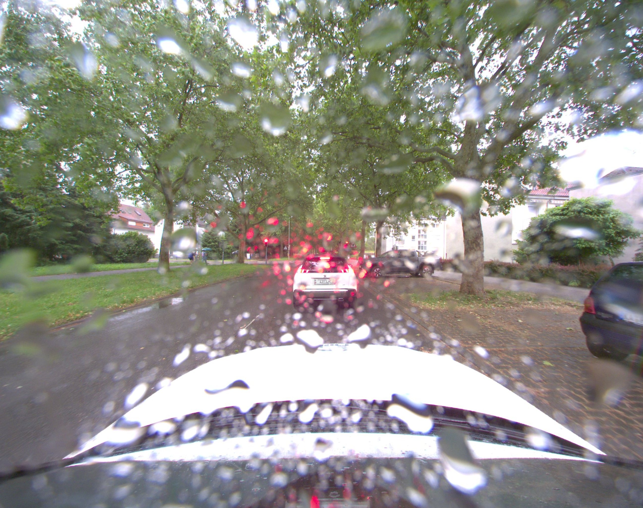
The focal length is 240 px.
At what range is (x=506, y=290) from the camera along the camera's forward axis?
865 centimetres

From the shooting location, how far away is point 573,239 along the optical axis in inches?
503

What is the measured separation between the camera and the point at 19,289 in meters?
7.88

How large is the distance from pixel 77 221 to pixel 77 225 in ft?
3.90

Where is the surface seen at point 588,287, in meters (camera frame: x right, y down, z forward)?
(3.72, 0.48, 3.41)

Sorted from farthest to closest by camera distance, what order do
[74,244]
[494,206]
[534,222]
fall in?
[74,244], [534,222], [494,206]

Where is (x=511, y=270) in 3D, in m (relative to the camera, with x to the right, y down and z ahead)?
(10.92, 1.05, 14.18)

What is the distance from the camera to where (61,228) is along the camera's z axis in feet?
72.8

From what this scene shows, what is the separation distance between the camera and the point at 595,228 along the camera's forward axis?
12.2 metres

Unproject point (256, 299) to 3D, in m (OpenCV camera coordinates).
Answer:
(-2.28, 1.53, 7.92)

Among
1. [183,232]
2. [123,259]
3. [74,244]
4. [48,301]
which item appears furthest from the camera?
[183,232]

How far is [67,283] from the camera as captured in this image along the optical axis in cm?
893

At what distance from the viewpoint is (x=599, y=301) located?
10.6 feet

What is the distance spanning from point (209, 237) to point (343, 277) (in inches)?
1930

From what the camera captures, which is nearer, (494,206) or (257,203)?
(494,206)

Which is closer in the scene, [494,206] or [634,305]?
[634,305]

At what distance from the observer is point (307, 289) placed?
6272 mm

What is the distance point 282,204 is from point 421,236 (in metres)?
34.6

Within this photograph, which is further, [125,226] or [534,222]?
[125,226]

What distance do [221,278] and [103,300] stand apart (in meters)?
6.49

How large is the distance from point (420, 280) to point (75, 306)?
14.0 meters

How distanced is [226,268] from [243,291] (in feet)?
35.8

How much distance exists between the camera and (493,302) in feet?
22.5
